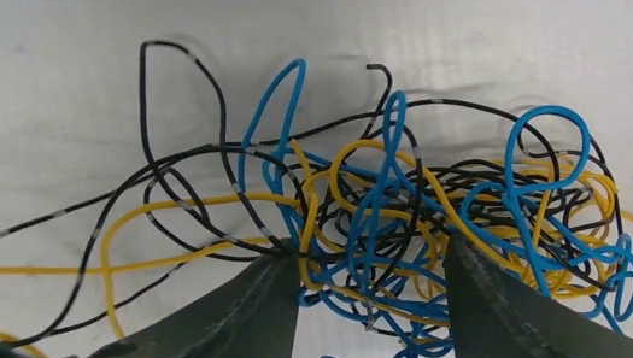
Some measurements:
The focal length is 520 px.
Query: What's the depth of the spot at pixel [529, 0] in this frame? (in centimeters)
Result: approx. 16 cm
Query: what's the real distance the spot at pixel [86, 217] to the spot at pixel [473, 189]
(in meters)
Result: approx. 0.12 m
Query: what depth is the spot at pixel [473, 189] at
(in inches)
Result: approx. 6 in
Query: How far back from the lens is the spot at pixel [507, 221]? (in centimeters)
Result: approx. 16 cm
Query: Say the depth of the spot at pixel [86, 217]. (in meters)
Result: approx. 0.18 m
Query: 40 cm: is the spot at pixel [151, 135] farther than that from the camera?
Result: nope
